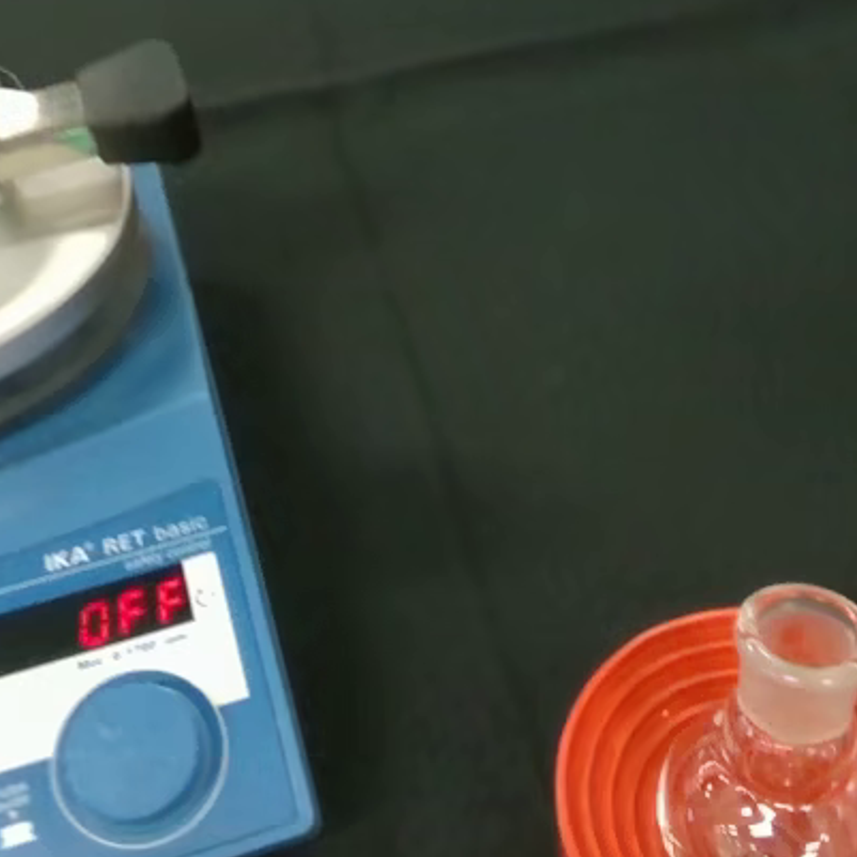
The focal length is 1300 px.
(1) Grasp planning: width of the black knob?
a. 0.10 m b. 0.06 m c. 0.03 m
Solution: c. 0.03 m
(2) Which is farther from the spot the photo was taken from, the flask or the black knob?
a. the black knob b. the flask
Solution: a. the black knob
